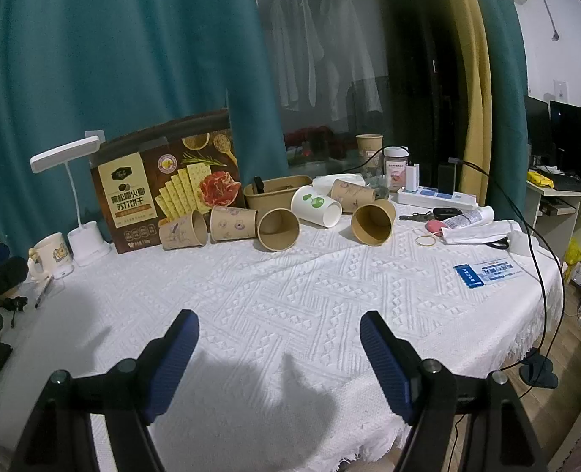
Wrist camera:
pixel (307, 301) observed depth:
324mm
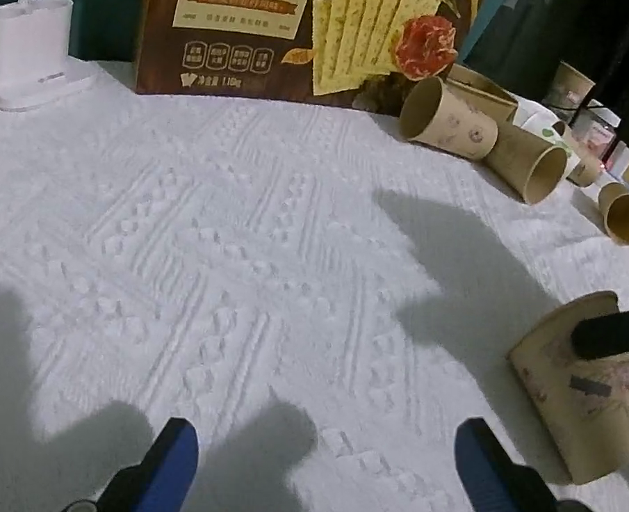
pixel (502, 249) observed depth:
323mm
